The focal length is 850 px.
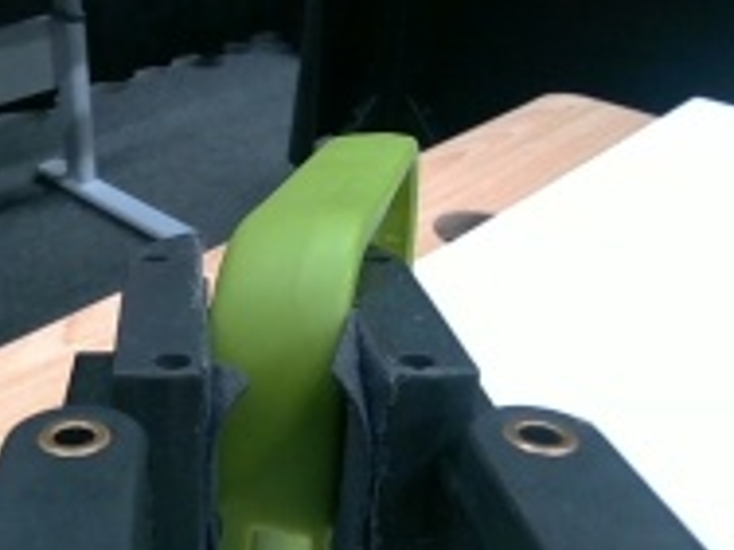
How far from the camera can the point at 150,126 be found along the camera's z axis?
2.201 metres

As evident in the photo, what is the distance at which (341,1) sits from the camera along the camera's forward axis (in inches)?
59.36

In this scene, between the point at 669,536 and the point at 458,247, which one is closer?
the point at 669,536

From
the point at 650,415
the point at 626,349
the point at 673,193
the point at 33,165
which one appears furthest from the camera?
the point at 33,165

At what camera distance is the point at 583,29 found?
4.414 ft

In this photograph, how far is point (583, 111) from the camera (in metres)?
0.679

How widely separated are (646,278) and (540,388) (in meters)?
0.114

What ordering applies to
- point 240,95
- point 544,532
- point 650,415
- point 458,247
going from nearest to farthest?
point 544,532
point 650,415
point 458,247
point 240,95

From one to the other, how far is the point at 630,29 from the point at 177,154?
3.713 feet

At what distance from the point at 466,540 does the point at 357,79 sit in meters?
1.570

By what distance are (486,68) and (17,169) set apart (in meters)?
1.118

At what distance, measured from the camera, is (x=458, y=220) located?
0.503 m

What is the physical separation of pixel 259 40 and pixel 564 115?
229.8 cm

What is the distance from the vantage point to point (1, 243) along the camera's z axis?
5.411 feet

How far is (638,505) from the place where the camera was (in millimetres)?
72

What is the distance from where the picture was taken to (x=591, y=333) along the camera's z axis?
0.388 m

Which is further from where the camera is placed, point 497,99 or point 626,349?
point 497,99

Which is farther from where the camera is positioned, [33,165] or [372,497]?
[33,165]

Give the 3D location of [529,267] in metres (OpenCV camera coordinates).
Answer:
(0.076, -0.003, 0.434)

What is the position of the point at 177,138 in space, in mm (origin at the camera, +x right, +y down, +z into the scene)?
(-485, -349, 2148)

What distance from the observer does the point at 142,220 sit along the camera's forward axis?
1.721 metres

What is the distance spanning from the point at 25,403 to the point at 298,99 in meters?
1.327

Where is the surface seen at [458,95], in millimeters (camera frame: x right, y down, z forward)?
(150, -310, 1562)
